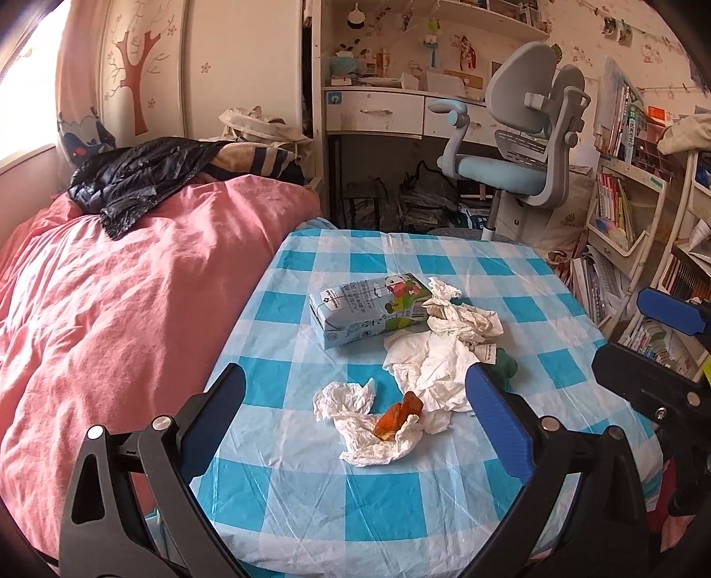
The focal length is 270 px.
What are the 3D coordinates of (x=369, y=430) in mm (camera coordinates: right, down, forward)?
(12, 111, 195)

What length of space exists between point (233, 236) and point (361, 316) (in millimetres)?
271

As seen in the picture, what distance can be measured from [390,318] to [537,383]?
178mm

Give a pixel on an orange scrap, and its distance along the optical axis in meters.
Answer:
(397, 415), 0.191 meters

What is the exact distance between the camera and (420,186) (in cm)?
147.9

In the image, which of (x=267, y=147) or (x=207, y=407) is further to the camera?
(x=267, y=147)

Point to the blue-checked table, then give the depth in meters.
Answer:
(364, 515), 0.139 meters

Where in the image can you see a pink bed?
(111, 333)

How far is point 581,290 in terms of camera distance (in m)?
0.73

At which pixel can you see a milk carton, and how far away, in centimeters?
(369, 307), 26.9 centimeters

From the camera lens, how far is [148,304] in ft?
0.80

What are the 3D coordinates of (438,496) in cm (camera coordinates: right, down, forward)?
(6.1, 15.0, 14.9)

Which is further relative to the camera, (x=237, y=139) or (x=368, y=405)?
(x=237, y=139)

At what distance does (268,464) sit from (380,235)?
1.354 feet

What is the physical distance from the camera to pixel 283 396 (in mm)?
225

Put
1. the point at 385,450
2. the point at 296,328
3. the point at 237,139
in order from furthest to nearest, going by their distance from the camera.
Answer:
the point at 237,139 > the point at 296,328 > the point at 385,450

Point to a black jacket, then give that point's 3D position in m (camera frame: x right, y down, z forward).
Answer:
[138, 177], at (-0.588, -0.304, 0.528)

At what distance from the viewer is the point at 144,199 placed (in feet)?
1.47

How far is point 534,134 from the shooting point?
57.3 centimetres

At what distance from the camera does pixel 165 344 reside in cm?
22.4

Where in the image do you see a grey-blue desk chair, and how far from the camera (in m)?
[511, 164], 0.642 m

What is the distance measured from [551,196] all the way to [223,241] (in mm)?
784

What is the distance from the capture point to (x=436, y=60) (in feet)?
3.67
